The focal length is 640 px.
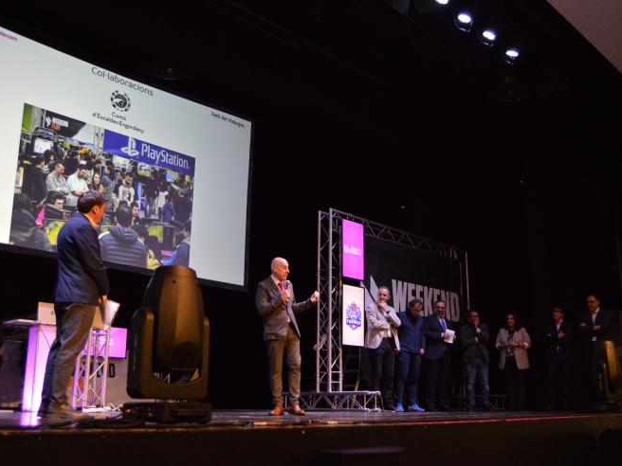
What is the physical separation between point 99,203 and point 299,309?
210cm

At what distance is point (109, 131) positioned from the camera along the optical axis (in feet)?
20.5

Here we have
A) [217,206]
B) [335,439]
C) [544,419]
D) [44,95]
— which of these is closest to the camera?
[335,439]

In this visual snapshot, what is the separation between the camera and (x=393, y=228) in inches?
369

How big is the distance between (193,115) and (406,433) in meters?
5.30

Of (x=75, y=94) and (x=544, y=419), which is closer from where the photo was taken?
(x=544, y=419)

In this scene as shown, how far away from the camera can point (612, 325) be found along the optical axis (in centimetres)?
817

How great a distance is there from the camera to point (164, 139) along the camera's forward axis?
6692 millimetres

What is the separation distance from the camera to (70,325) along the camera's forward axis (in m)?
3.65

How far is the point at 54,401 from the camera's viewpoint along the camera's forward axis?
3.59 m

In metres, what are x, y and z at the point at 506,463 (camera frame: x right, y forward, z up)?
(0.89, 2.90, -1.05)

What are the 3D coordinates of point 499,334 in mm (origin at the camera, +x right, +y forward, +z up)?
(2774, 9409, -1502)

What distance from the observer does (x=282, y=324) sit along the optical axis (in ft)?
16.7

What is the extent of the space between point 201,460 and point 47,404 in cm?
223

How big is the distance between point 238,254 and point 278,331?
2253mm

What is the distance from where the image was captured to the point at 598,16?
4464mm

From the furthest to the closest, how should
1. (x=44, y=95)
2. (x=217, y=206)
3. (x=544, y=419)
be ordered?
(x=217, y=206)
(x=44, y=95)
(x=544, y=419)

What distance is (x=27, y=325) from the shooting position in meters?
5.60

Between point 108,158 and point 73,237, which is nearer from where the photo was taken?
point 73,237

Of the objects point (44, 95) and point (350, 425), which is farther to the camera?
point (44, 95)

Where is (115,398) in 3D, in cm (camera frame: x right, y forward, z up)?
(-205, 678, -173)

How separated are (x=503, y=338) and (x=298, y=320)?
3.01 m

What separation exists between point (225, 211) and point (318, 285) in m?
1.49
